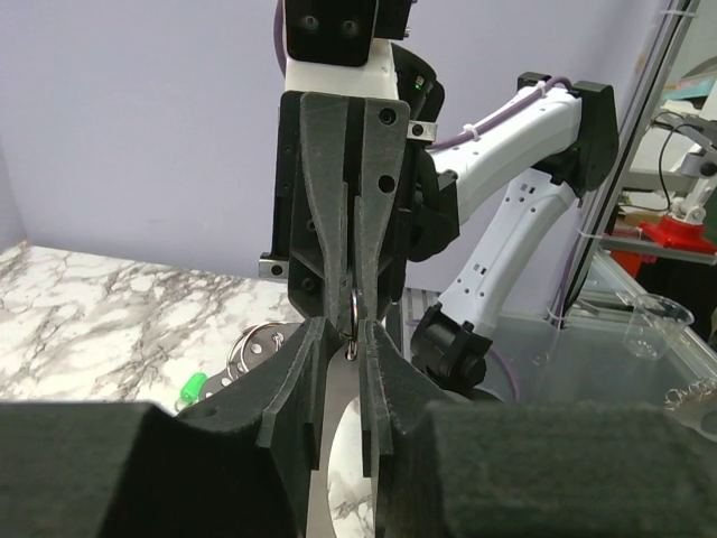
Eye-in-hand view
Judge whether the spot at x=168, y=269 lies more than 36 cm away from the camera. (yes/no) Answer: Yes
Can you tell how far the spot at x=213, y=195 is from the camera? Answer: 79.4 cm
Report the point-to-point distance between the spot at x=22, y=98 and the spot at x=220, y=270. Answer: 43.3 cm
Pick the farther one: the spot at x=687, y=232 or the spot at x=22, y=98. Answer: The spot at x=687, y=232
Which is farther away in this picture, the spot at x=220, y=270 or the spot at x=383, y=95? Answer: The spot at x=220, y=270
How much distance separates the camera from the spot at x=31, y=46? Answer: 69.9 cm
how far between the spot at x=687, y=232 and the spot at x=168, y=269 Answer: 135.8 cm
